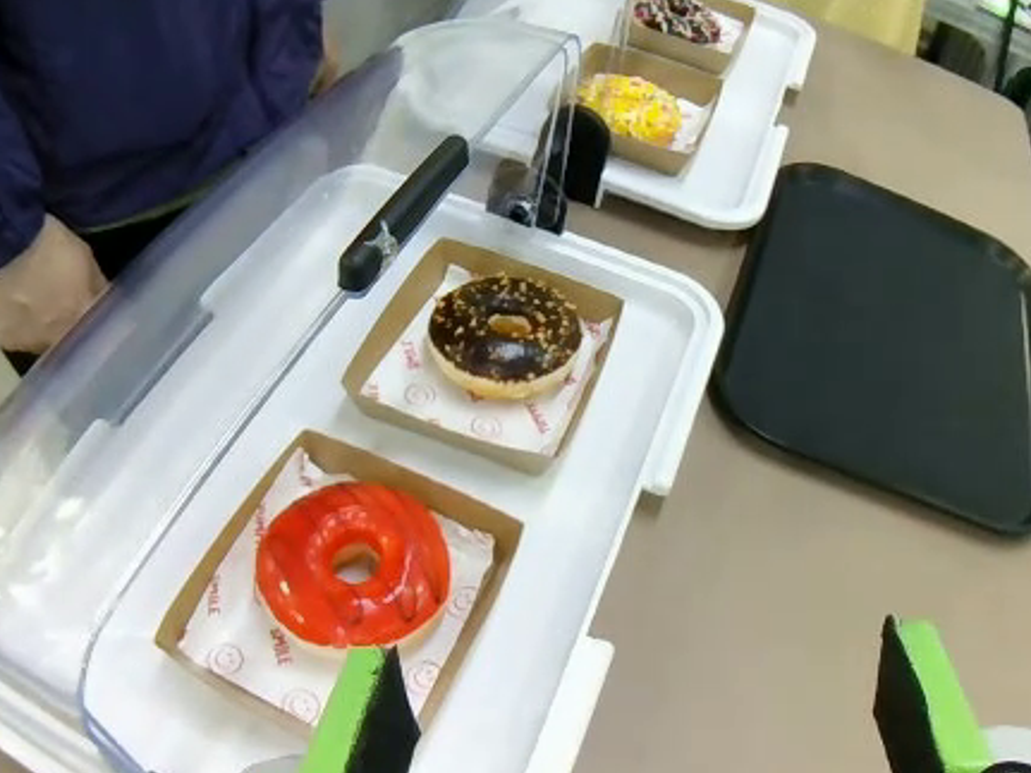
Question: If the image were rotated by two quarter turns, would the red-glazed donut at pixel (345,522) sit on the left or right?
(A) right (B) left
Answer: A

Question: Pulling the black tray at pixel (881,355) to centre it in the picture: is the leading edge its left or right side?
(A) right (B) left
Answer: B

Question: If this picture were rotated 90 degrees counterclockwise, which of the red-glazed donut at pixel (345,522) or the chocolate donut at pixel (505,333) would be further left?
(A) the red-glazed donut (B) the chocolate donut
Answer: B

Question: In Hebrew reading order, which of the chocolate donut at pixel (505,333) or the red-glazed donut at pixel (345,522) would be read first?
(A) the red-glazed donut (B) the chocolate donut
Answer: B

